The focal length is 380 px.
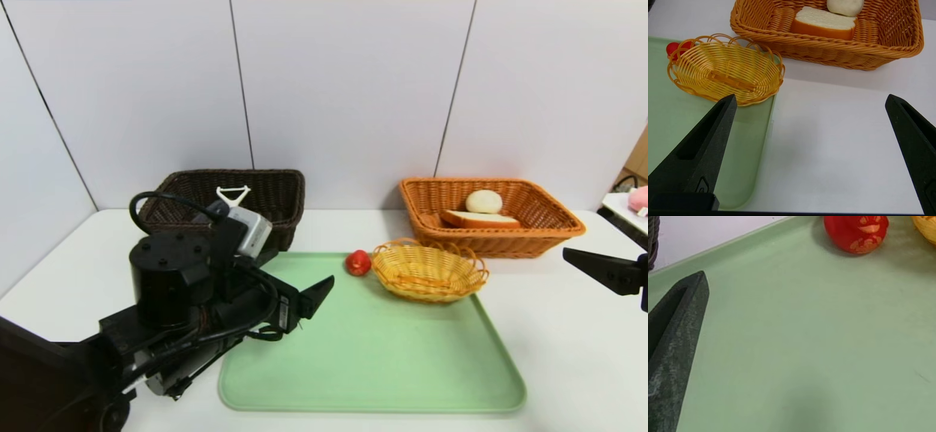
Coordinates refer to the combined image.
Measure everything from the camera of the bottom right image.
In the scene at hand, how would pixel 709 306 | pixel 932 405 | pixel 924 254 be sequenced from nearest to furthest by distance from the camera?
pixel 932 405
pixel 709 306
pixel 924 254

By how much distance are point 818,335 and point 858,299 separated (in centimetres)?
4.0

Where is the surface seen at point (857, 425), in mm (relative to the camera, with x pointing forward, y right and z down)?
(207, 36, 55)

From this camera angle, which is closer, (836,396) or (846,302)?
(836,396)

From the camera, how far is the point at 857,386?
220 millimetres

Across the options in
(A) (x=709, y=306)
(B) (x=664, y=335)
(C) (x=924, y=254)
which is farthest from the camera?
(C) (x=924, y=254)

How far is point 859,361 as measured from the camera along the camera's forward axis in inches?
8.97

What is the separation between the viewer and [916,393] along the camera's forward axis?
217 mm

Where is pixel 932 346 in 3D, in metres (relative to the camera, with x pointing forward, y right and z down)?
(0.233, 0.088, 0.014)

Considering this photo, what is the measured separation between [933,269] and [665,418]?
0.754ft

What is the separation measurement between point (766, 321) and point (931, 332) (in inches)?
4.17

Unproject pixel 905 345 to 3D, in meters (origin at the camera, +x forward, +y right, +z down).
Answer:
(0.233, 0.071, 0.013)

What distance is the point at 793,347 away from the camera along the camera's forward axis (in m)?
0.23

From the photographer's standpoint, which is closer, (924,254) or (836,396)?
(836,396)

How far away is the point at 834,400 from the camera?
215 mm

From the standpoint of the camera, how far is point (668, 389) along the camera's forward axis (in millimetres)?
89

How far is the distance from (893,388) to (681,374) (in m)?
0.15

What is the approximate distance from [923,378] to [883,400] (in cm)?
2.8

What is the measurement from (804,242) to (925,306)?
0.10m

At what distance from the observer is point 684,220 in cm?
29.2

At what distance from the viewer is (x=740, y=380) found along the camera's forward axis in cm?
22.2

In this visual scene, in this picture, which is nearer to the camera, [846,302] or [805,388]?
[805,388]

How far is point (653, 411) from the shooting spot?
0.267 ft
